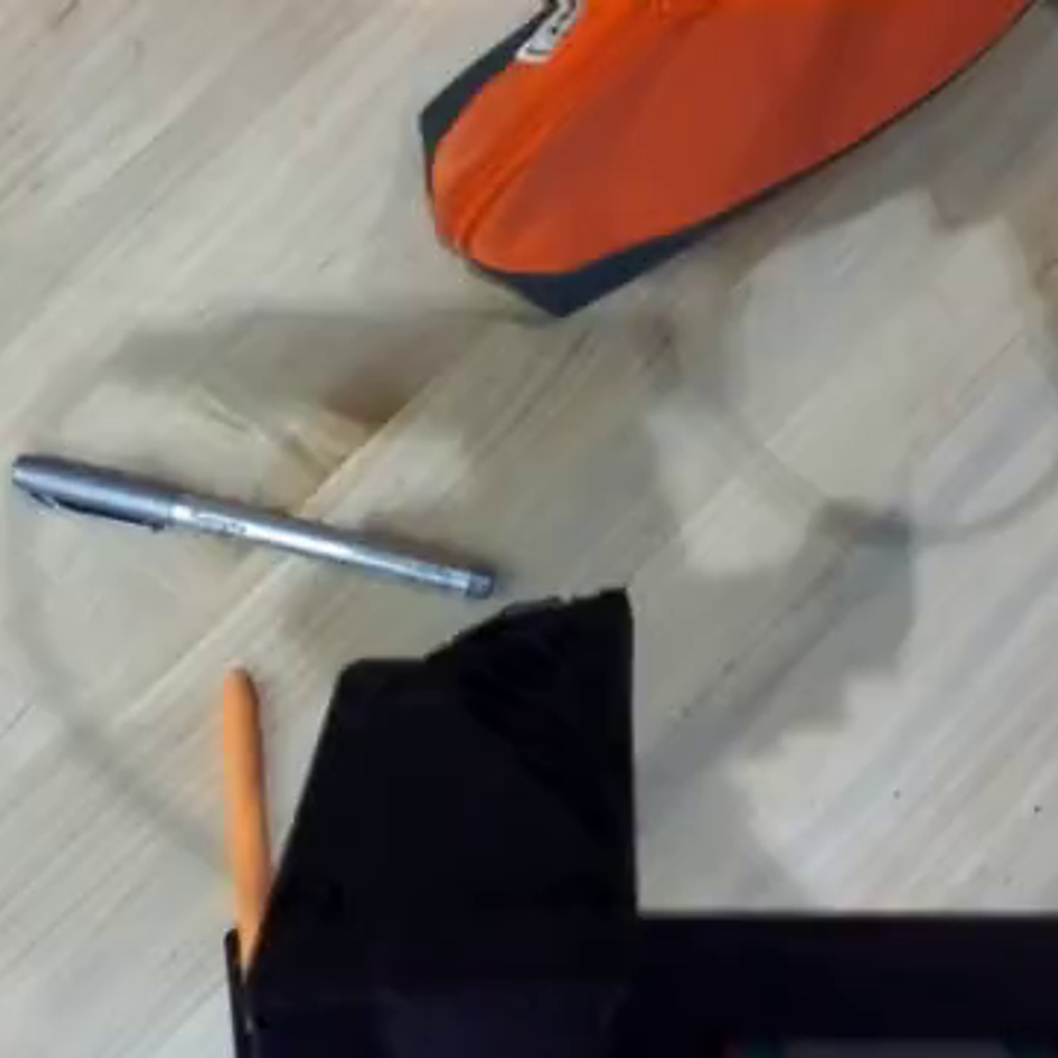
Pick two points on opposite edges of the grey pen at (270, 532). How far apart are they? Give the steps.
True size ≈ 14.2 cm
Endpoints: (14, 472), (495, 585)
Size in the image = √((495 − 14)² + (585 − 472)²) = 494 px
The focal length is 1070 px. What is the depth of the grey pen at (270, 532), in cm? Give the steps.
Distance = focal length × true size ÷ size in the image = 1070 × 14.2 ÷ 494 = 30.8 cm
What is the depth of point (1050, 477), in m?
0.39
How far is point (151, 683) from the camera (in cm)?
32.8
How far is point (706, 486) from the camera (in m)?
0.36
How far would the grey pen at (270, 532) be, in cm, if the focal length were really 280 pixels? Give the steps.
Distance = focal length × true size ÷ size in the image = 280 × 14.2 ÷ 494 = 8.0 cm
